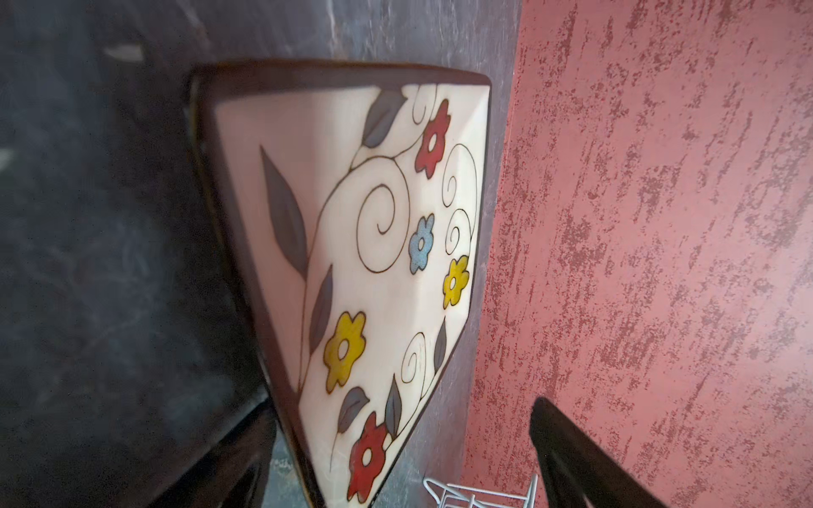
jaw tip to the flowered square plate at pixel (340,154) distance: 9 centimetres.
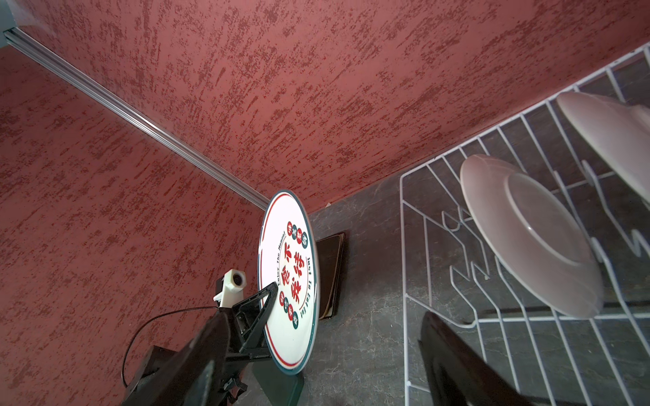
jaw tip to the round white plate at pixel (287,258) distance: 22 centimetres.
